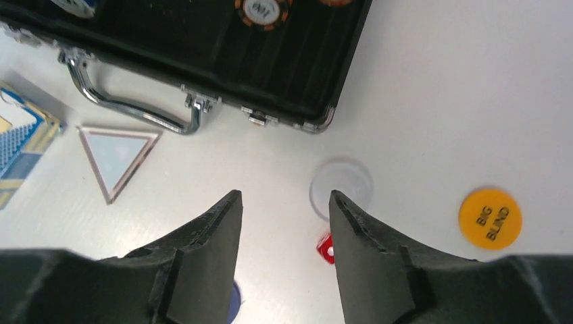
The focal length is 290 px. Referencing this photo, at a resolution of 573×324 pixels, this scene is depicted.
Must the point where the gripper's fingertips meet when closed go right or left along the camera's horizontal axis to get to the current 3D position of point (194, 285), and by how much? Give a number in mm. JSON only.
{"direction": "left", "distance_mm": 21}

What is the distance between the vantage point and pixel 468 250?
23.4 cm

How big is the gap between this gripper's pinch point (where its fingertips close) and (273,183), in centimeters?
9.1

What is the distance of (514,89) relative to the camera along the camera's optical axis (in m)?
0.240

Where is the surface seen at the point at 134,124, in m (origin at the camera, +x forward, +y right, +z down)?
(0.245, -0.130, -0.032)

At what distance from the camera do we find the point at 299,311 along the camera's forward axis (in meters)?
0.234

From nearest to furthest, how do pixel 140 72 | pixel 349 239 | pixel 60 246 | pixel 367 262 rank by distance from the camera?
pixel 367 262
pixel 349 239
pixel 140 72
pixel 60 246

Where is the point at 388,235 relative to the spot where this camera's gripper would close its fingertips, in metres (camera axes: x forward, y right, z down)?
(-0.061, 0.032, 0.005)

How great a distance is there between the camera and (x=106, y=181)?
241 mm

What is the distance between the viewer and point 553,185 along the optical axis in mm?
235

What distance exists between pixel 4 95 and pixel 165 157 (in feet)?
0.427

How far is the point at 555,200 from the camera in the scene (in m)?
0.234

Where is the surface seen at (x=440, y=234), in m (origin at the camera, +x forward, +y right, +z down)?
(0.235, 0.123, 0.059)

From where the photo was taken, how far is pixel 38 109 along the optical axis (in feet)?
0.755

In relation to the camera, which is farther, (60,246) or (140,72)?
(60,246)

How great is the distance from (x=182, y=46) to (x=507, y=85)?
0.886 ft

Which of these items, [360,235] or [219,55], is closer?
[360,235]

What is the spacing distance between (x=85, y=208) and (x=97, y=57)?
123mm

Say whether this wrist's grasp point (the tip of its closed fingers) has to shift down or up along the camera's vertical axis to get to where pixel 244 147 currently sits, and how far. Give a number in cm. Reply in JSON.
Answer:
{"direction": "up", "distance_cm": 2.9}

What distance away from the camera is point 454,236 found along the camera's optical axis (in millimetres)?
235

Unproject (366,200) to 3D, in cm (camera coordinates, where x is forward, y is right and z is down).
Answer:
(23.7, 6.3, 3.1)

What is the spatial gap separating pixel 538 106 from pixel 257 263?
266 millimetres

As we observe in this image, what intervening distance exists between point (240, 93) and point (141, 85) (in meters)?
0.100

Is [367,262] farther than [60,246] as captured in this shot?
No

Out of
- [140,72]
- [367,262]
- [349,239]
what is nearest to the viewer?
[367,262]

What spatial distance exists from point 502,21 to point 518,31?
0.62 inches

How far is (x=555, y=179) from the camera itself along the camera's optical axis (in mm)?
235
